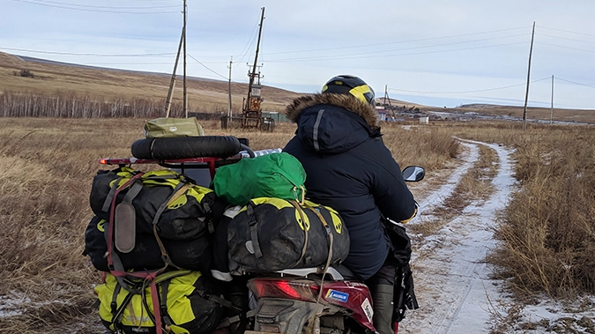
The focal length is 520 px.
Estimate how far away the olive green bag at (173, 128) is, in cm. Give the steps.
Opposite edges: (143, 129), (202, 126)
Actual span ≈ 37.5 cm
Apparent span = √((202 - 143)² + (129 - 126)²) = 59 px
Depth = focal length × actual span / apparent span = 520 × 37.5 / 59 = 330.5 cm
